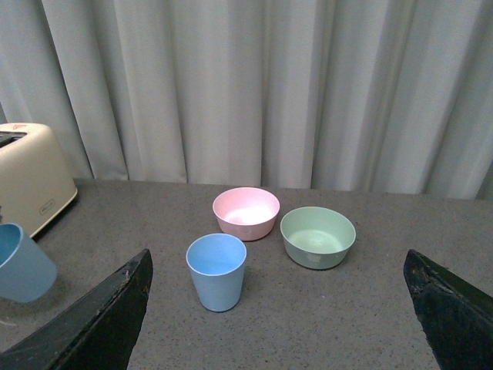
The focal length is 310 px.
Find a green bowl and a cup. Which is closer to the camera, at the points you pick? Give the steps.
Green bowl: pixel (319, 235), depth ≈ 53.7 cm
Cup: pixel (216, 256), depth ≈ 43.0 cm
Depths: 43.0 < 53.7
Closer to the camera: cup
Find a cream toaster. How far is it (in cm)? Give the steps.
Location: (38, 188)
Edges: (38, 124), (38, 231)
Span in pixels = 231 - 124 = 107 px
Real span ≈ 19.5 cm
Depth = focal length × real span / span in pixels = 310 × 19.5 / 107 = 56.5 cm
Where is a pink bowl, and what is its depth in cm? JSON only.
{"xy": [245, 211], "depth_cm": 60.2}
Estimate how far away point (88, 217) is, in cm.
59.9
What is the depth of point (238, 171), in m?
0.676
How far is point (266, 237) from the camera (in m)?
0.541
